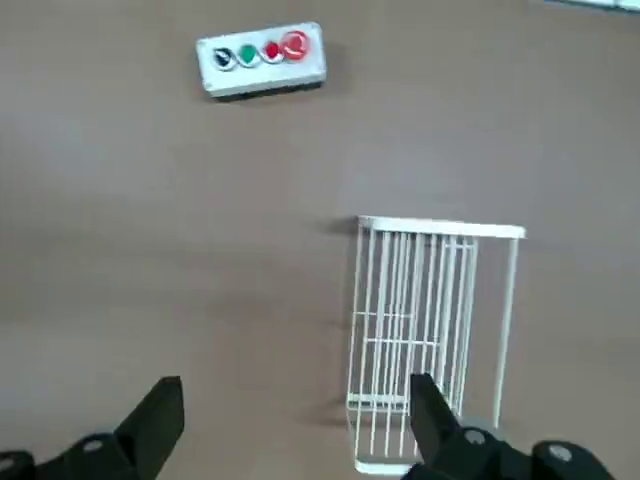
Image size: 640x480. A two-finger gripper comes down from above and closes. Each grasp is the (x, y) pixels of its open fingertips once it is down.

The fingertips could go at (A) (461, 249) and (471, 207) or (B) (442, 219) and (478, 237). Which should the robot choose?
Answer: A

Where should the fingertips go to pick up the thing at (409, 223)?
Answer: [[441, 241], [443, 214]]

